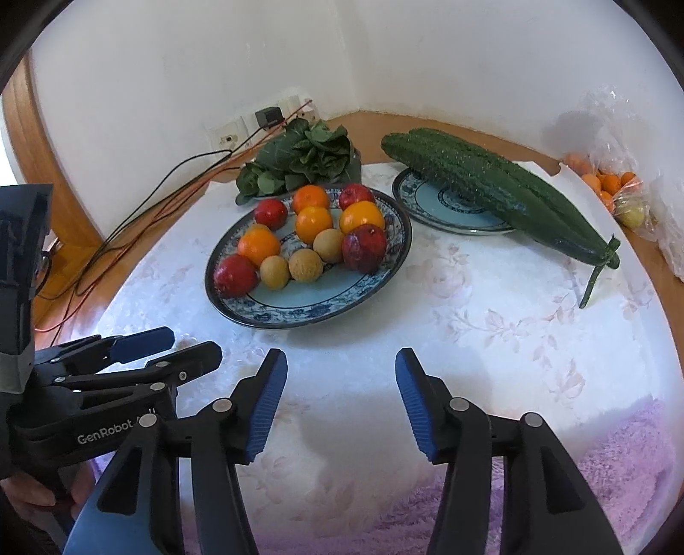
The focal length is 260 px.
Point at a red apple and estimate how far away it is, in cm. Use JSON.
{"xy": [364, 245], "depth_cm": 16.9}
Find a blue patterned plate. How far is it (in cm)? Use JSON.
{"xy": [431, 203], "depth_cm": 23.7}
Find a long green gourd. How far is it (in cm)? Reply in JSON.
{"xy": [483, 178], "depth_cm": 17.6}
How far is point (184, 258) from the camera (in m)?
0.263
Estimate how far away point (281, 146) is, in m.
0.258
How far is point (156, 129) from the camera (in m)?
0.374
